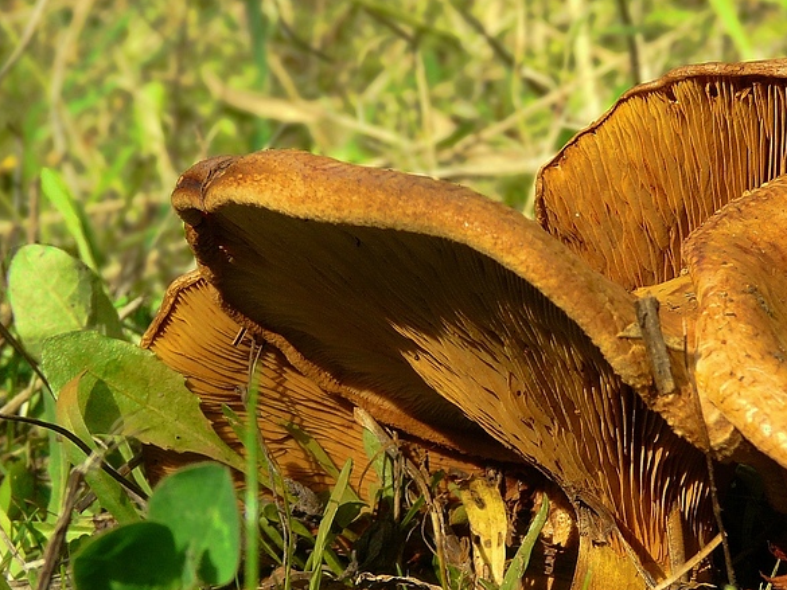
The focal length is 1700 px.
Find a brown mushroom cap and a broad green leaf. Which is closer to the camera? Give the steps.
Brown mushroom cap: pixel (455, 333), depth ≈ 20.0 cm
Broad green leaf: pixel (131, 395), depth ≈ 22.4 cm
Compare the depths: 20.0 < 22.4
Closer to the camera: brown mushroom cap
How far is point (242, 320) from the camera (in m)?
0.221
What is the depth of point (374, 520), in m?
0.229
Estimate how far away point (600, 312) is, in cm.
17.6
